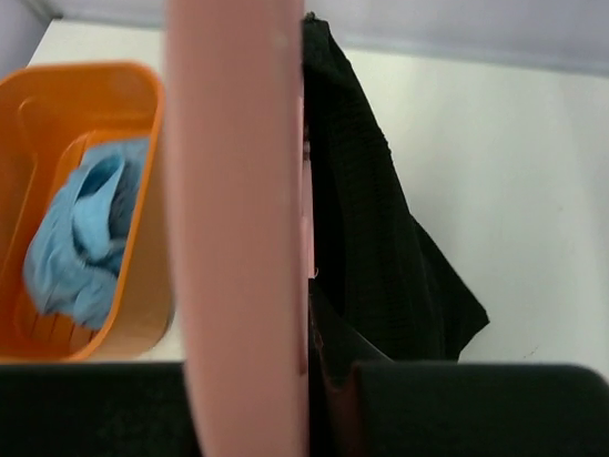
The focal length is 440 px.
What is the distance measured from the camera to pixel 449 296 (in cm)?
54.2

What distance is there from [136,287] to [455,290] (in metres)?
0.381

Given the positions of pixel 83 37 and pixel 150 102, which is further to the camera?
pixel 83 37

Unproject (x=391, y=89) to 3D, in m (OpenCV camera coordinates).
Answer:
(0.132, -0.213, 0.665)

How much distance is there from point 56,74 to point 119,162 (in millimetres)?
153

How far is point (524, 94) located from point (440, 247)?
0.863 feet

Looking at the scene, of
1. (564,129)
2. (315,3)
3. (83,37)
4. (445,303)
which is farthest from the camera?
(83,37)

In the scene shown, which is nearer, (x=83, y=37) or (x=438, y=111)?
(x=438, y=111)

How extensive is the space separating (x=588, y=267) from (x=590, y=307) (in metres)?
0.050

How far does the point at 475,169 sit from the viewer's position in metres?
0.603

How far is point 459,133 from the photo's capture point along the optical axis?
24.55 inches

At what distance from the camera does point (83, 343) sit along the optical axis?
59.1 centimetres

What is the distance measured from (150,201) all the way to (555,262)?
1.641 ft

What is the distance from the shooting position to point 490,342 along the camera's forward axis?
1.738 ft

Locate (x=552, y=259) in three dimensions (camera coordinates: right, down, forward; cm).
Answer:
(31.3, 3.8, 55.0)

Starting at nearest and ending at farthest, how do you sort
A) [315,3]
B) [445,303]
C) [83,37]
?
[445,303], [315,3], [83,37]

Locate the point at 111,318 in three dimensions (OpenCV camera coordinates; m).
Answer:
(-0.198, 0.092, 0.438)

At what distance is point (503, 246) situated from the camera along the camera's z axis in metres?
0.564

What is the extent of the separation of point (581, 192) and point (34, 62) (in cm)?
95.2

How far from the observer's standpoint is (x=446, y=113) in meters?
0.637

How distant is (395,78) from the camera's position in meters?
0.670

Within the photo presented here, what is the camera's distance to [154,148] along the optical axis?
1.641 ft

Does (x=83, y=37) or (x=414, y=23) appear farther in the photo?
(x=83, y=37)
